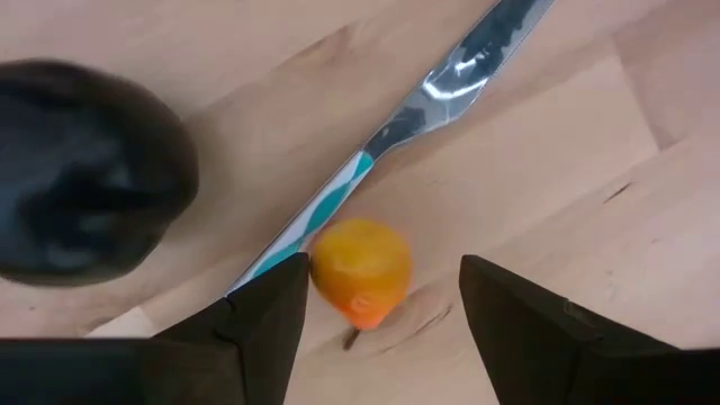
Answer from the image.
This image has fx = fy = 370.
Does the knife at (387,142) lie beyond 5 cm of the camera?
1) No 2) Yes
2
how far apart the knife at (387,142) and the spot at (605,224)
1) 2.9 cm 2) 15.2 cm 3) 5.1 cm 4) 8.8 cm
4
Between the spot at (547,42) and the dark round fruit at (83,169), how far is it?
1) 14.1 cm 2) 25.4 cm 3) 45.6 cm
1
